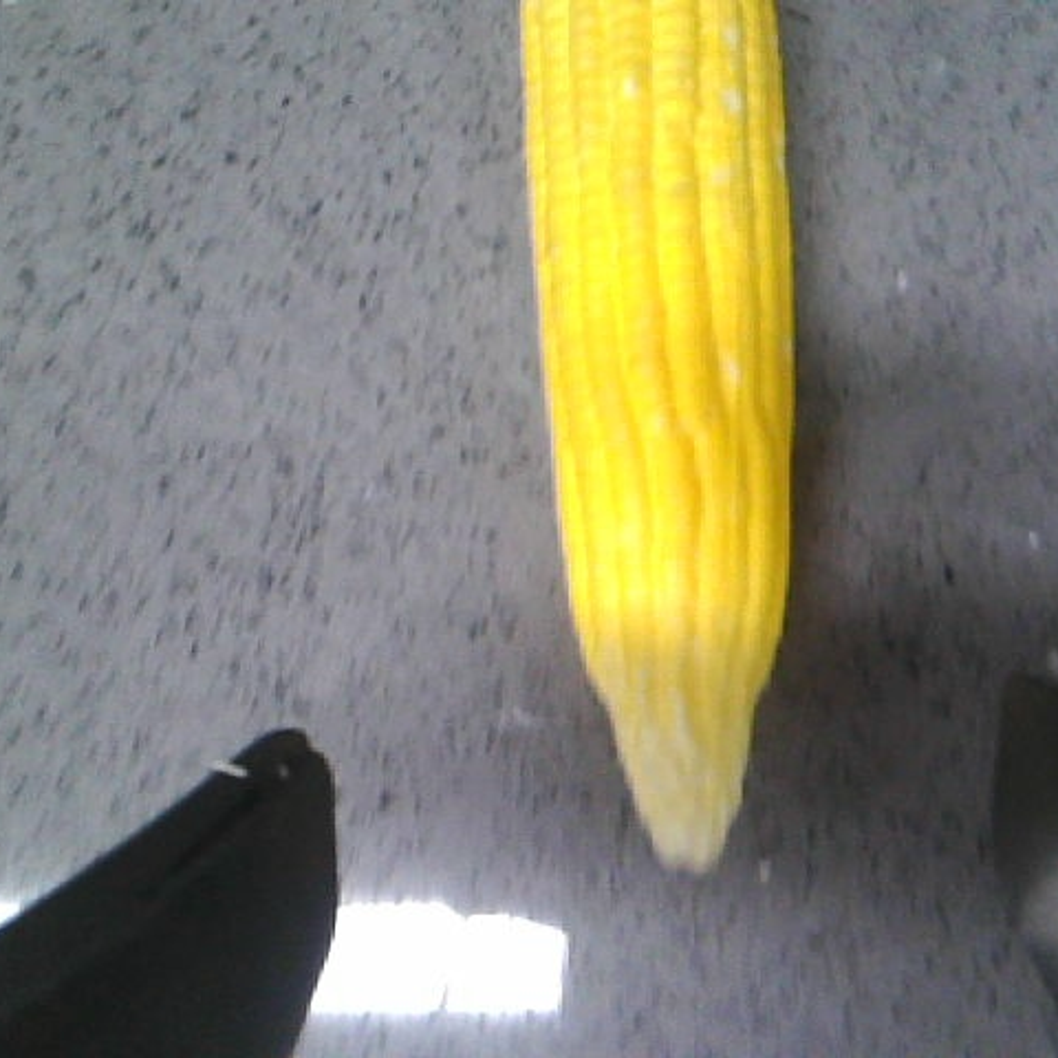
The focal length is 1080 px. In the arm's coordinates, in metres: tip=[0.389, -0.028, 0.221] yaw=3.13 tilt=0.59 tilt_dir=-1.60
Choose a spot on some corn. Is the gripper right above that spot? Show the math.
Corn: at (655, 126)
Going straight down, the gripper lands at: (673, 784)
Offset right in the image ≈ -0.001 m
Offset up in the image ≈ 0.114 m
Image right, in the arm's axes = (cos(yaw), sin(yaw)) = (cos(3.13), sin(3.13)) = (-1.000, 0.012)
Image up, in the arm's axes = (-sin(yaw), cos(yaw)) = (-0.012, -1.000)
Move = offset right * image right + offset up * image up = -0.001 * (-1.000, 0.012) + 0.114 * (-0.012, -1.000) = (0.000, -0.114) m
New position = tip + move = (0.389, -0.028) + (0.000, -0.114) = (0.389, -0.142) m
Length of the move = sqrt(0.000^2 + (-0.114)^2) = 0.114 m
Lined up (within 0.02 m)? 0.114 >= 0.02, so no
